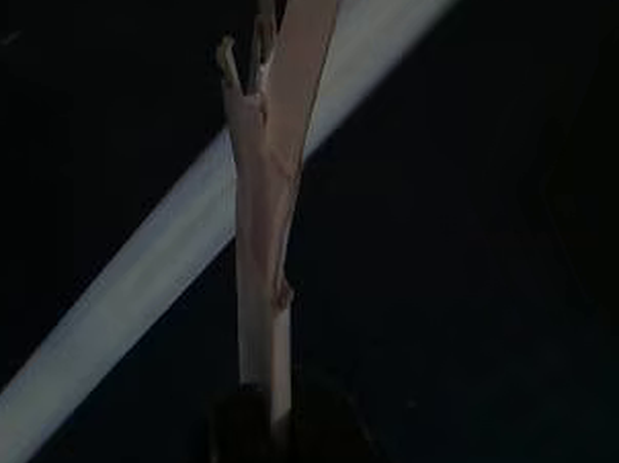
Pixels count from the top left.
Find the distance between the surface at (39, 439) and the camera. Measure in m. 0.691
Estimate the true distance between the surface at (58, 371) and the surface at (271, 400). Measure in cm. 62.3
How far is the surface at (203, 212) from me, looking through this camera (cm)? 65.1
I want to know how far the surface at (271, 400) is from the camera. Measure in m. 0.091
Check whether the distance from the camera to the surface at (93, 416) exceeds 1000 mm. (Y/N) N
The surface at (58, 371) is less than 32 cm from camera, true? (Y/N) N
